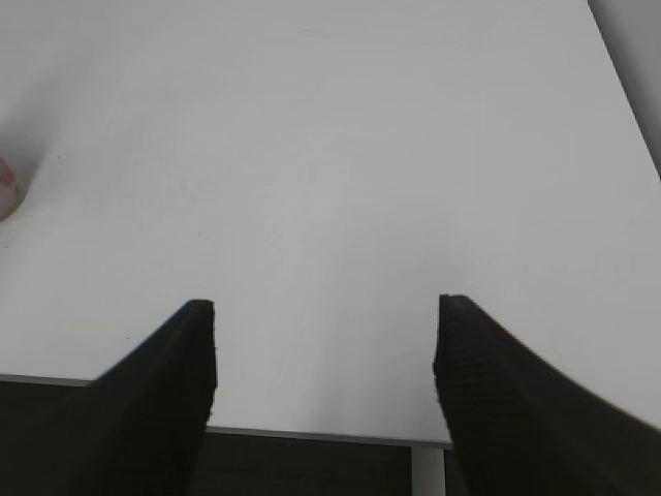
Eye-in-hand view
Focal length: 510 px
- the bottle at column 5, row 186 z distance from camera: 43 cm
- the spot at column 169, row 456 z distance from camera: 9 cm
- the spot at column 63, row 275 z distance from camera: 40 cm
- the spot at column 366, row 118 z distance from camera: 51 cm
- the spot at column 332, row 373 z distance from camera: 35 cm
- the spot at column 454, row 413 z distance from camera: 11 cm
